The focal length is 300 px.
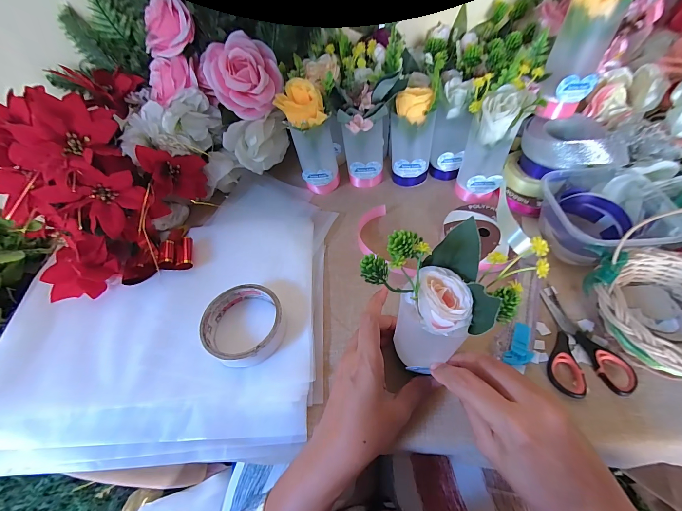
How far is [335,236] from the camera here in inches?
16.12

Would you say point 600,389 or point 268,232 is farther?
point 268,232

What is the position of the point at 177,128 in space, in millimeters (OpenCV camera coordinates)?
(-223, -173, 407)

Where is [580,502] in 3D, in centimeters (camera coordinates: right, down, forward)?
(14.3, 14.8, 17.8)

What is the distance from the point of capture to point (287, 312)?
1.113 feet

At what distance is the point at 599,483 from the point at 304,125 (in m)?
0.410

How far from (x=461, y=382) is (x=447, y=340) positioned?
4.2cm

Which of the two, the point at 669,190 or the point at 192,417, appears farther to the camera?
the point at 669,190

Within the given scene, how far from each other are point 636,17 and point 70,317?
0.752 m

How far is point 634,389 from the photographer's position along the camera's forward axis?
0.867 ft

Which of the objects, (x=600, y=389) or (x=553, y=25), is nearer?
(x=600, y=389)

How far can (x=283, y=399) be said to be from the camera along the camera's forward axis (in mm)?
284

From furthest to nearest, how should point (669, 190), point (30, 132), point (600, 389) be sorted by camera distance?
point (669, 190), point (30, 132), point (600, 389)

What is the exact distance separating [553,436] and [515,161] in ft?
1.159

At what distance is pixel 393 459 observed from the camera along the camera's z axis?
0.403 meters

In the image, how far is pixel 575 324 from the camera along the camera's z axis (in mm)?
314

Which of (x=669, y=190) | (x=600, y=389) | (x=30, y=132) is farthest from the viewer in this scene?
(x=669, y=190)

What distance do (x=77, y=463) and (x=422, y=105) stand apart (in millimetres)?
524

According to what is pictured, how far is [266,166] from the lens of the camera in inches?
17.55

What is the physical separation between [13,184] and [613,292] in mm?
668

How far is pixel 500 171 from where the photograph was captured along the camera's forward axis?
39.6cm

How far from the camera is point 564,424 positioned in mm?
185

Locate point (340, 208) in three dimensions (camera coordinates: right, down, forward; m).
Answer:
(0.000, -0.070, 0.439)
